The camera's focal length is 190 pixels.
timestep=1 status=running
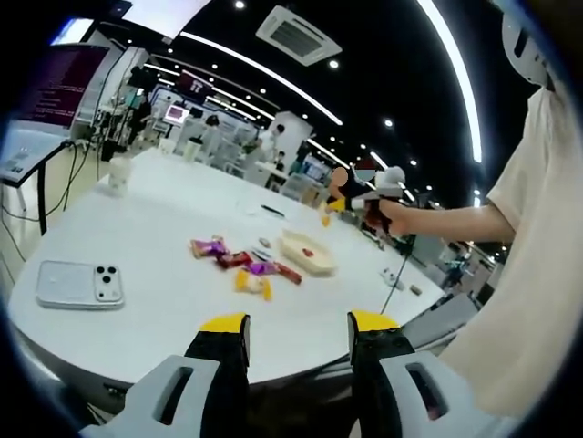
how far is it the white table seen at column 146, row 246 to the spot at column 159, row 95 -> 6.301 m
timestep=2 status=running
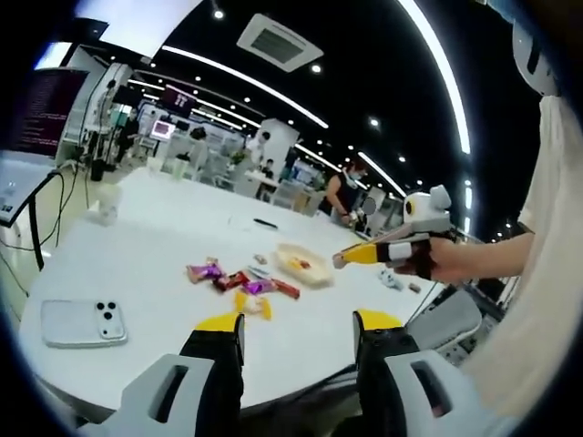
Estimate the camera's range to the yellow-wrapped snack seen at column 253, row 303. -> 0.325 m
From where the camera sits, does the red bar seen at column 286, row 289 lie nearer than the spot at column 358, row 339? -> no
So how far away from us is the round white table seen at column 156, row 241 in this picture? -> 0.369 m
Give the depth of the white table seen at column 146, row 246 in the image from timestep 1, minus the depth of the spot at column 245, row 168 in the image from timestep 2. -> -2.477 m
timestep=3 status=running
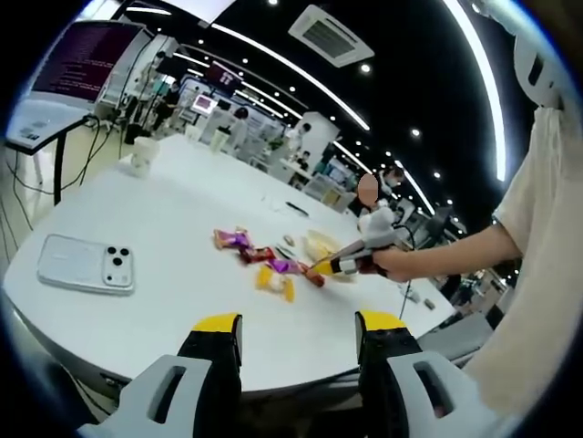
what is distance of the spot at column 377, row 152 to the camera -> 4.734 m
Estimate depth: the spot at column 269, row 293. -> 0.308 m
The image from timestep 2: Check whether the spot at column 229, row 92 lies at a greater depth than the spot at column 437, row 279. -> yes
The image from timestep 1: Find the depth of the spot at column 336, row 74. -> 2.607 m
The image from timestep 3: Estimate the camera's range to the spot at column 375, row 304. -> 0.491 m
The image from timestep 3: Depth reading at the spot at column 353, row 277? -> 0.572 m
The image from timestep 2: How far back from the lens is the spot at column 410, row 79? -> 1.715 m
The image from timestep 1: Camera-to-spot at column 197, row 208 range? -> 0.516 m
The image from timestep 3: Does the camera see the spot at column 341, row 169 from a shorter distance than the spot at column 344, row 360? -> no
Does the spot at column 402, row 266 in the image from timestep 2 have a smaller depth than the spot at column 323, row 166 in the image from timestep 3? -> yes
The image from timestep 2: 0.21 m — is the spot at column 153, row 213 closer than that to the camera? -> no
